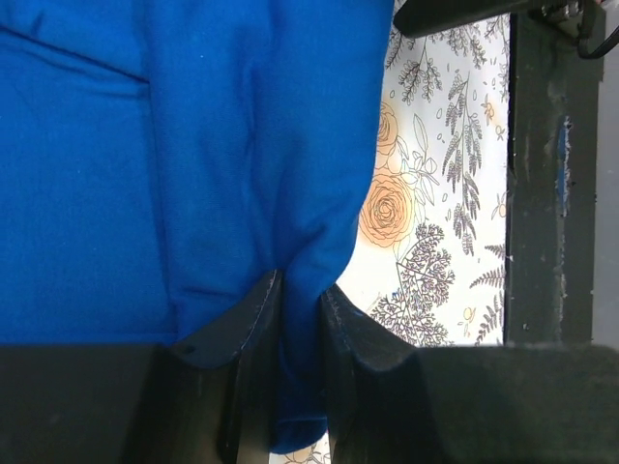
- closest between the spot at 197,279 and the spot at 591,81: the spot at 197,279
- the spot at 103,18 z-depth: 120 millimeters
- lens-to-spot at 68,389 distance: 31 millimeters
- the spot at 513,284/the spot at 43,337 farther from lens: the spot at 513,284
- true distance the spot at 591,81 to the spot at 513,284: 199 millimeters
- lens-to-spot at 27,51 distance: 112 millimeters
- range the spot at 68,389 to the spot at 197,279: 102 millimeters
